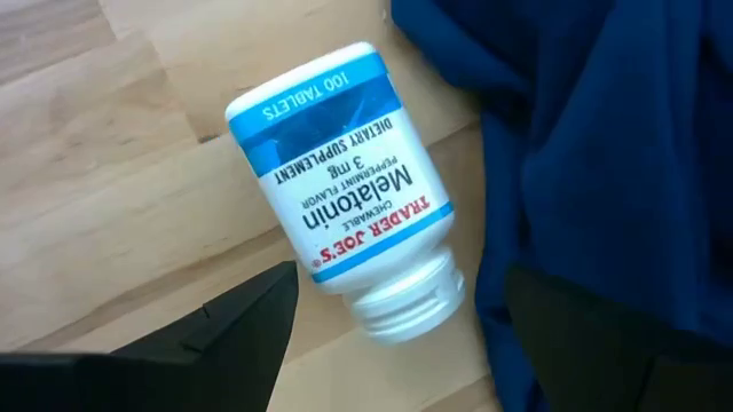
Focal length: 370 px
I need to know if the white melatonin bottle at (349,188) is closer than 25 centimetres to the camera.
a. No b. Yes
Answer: b
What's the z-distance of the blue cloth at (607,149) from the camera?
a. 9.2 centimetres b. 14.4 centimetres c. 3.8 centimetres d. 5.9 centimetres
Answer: a
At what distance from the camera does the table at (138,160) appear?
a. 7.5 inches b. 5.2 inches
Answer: b
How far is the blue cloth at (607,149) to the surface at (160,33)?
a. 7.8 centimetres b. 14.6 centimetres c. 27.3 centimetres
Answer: b
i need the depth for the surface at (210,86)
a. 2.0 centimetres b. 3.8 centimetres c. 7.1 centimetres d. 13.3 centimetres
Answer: d
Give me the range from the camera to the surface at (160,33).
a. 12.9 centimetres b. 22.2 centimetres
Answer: a
